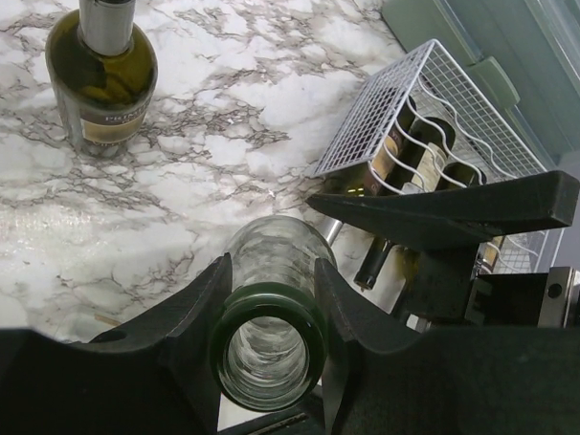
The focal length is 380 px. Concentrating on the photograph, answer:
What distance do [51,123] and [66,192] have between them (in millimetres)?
77

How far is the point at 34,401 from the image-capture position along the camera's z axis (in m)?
0.04

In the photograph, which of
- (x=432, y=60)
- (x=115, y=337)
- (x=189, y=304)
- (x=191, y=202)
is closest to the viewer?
(x=115, y=337)

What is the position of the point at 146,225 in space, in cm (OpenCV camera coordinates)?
(-17.1, 0.9, 44.8)

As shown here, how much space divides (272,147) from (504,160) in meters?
0.38

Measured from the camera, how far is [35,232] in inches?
15.59

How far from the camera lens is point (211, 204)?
486 millimetres

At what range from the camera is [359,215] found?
0.21m

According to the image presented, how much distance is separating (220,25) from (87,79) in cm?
31.0

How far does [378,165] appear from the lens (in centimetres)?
51.3

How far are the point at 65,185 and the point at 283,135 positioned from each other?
11.23 inches

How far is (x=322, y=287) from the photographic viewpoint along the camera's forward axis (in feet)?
0.37

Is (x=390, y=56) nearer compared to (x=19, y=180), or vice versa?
(x=19, y=180)

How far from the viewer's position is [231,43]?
0.52 m

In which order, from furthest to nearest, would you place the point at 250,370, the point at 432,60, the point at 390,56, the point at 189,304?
the point at 390,56, the point at 432,60, the point at 250,370, the point at 189,304

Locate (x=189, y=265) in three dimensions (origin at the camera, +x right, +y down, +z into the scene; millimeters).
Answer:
(-125, 60, 469)

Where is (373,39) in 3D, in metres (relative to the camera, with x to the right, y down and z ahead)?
(0.143, -0.304, 0.635)

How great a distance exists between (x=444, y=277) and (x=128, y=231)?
1.180ft

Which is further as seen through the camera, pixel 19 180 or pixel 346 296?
pixel 19 180

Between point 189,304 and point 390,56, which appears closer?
point 189,304

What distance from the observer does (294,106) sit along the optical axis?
21.80 inches

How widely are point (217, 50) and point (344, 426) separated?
0.52 m

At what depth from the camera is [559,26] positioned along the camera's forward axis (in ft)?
1.69
